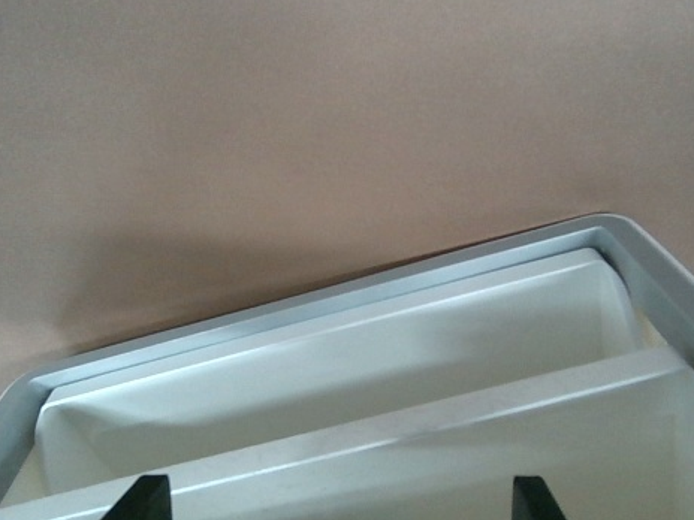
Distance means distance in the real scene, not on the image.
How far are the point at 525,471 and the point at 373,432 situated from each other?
0.06 m

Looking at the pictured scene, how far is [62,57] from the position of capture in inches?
8.56

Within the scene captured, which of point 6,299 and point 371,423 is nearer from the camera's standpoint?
point 371,423

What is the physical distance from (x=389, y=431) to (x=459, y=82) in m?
0.13

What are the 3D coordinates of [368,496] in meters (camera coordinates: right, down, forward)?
(0.008, 0.083, 0.197)

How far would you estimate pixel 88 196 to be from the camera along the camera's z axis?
24.4 centimetres

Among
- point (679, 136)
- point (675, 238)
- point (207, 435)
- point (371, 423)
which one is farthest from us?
point (207, 435)

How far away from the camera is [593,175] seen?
9.22 inches

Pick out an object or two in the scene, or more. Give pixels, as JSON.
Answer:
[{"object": "drawer", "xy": [343, 417]}]

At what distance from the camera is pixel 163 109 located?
22.6cm

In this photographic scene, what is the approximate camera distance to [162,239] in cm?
25.3

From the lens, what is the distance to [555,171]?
23.4 centimetres

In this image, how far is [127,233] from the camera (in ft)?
0.83

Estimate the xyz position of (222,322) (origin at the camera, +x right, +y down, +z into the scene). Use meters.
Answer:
(-0.055, 0.028, 0.258)

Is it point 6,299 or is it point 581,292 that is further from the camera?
point 6,299

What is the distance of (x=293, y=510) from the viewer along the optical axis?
7.95 inches

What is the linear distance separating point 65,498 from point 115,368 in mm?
72

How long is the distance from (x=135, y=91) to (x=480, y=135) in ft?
0.43
